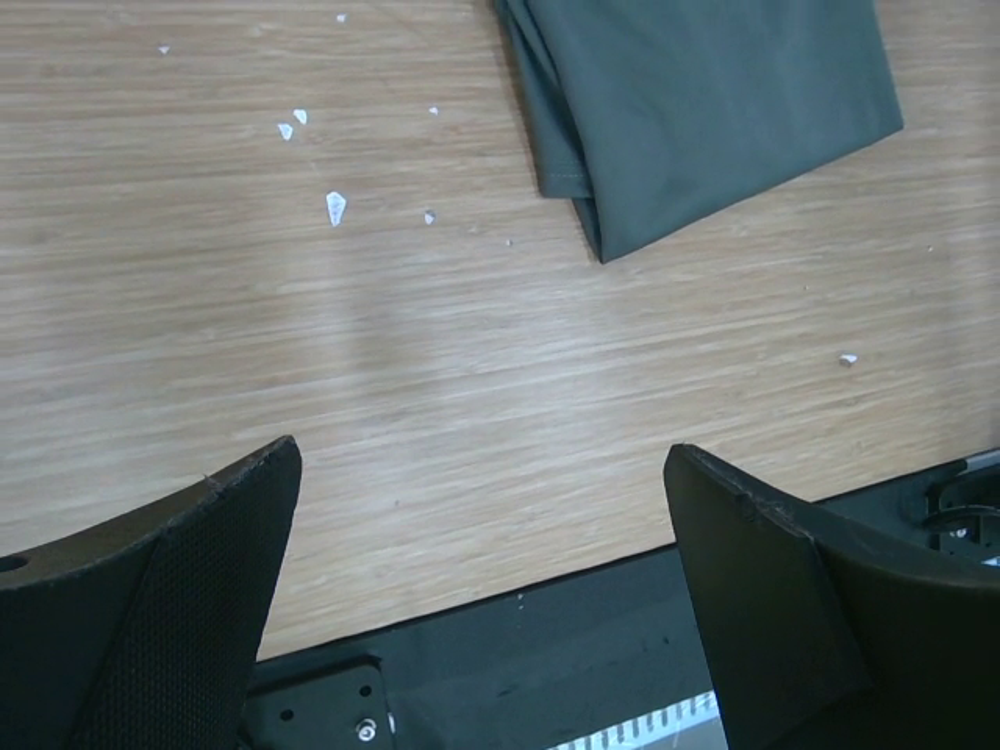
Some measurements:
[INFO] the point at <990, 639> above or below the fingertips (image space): below
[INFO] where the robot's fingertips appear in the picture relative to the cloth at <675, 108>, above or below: below
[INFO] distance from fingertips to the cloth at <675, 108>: 265 mm
